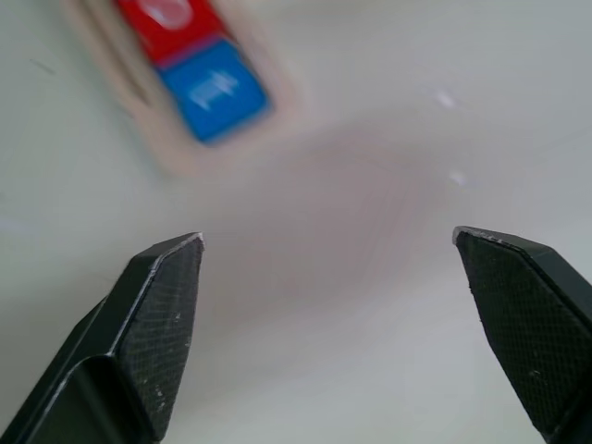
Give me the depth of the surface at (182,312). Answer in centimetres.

8.5 centimetres

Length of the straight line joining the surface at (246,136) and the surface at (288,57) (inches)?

1.5 inches

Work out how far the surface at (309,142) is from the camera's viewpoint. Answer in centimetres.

15.6 centimetres

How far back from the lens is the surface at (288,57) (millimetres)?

154 millimetres

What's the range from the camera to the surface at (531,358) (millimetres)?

71 millimetres

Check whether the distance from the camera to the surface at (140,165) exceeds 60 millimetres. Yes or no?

yes

